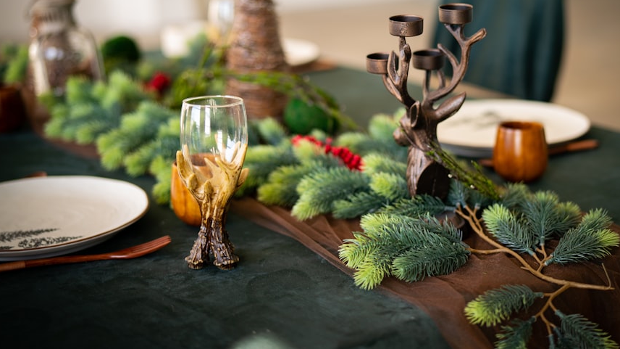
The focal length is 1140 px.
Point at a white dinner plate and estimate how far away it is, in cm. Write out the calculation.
Pixel: (498, 110)
Endpoints: (437, 130), (585, 116)
Span in pixels = √((585 - 437)² + (130 - 116)²) = 149 px
True span ≈ 26.5 cm
Distance = focal length · true span / span in pixels = 1140 · 26.5 / 149 = 202.8 cm
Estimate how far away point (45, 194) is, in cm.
168.4
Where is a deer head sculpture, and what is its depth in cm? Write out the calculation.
Pixel: (432, 99)
Endpoints: (419, 193), (440, 6)
Span in pixels = √((440 - 419)² + (193 - 6)²) = 188 px
True span ≈ 25.1 cm
Distance = focal length · true span / span in pixels = 1140 · 25.1 / 188 = 152.2 cm
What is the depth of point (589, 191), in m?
1.710
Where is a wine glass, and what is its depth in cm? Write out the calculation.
Pixel: (212, 170)
Endpoints: (214, 96), (214, 263)
Span in pixels = 263 - 96 = 167 px
True span ≈ 21.2 cm
Distance = focal length · true span / span in pixels = 1140 · 21.2 / 167 = 144.7 cm
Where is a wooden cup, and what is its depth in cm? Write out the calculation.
Pixel: (520, 151)
Endpoints: (519, 181), (521, 121)
Span in pixels = √((521 - 519)² + (181 - 121)²) = 60 px
True span ≈ 9.1 cm
Distance = focal length · true span / span in pixels = 1140 · 9.1 / 60 = 172.9 cm
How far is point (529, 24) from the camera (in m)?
2.818
